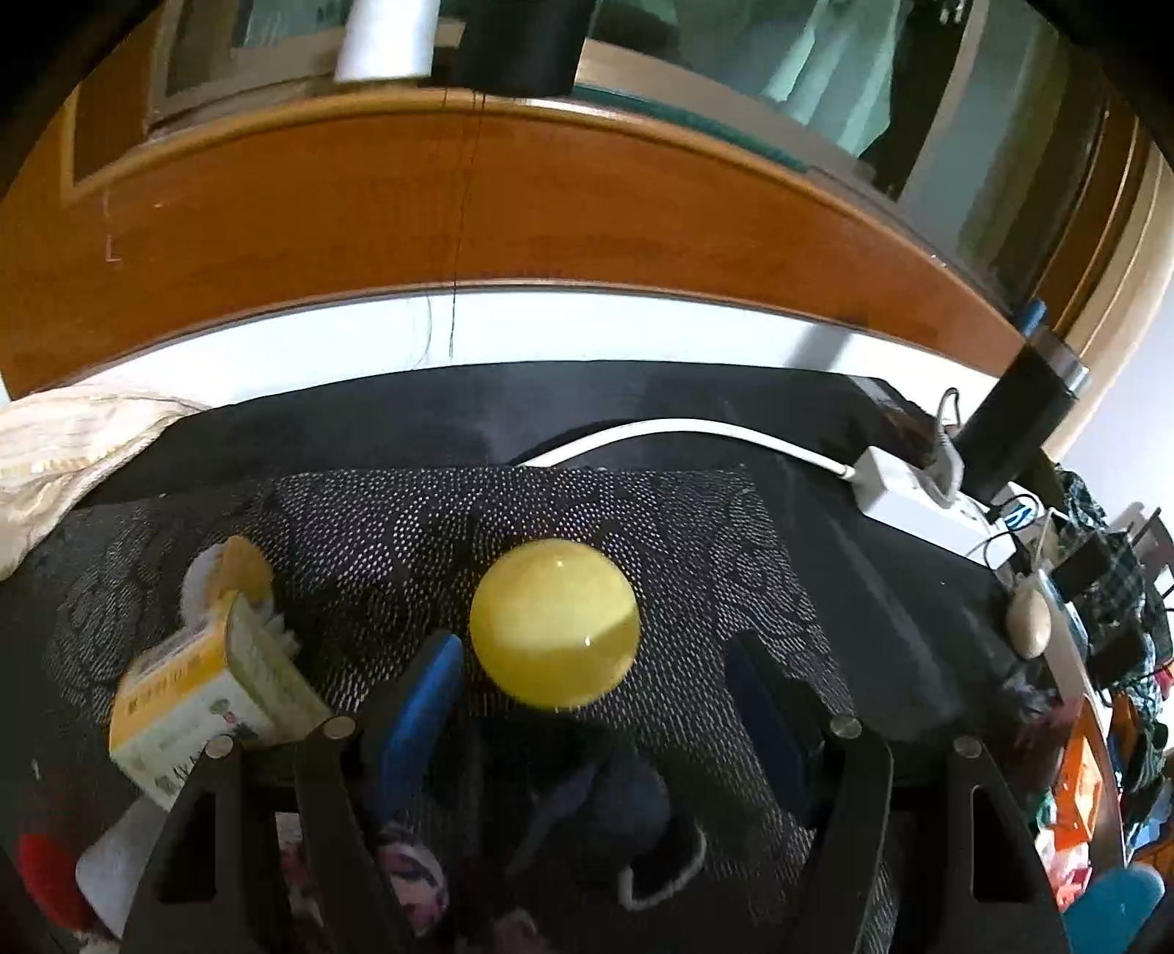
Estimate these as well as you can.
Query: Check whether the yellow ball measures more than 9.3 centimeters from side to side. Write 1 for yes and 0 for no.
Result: 0
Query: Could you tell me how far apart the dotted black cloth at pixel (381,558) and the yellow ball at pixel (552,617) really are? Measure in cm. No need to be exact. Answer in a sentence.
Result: The 3D distance between the dotted black cloth at pixel (381,558) and the yellow ball at pixel (552,617) comes to 9 centimeters.
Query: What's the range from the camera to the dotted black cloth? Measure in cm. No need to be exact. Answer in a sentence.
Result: The dotted black cloth has a depth from the camera of 16 centimeters.
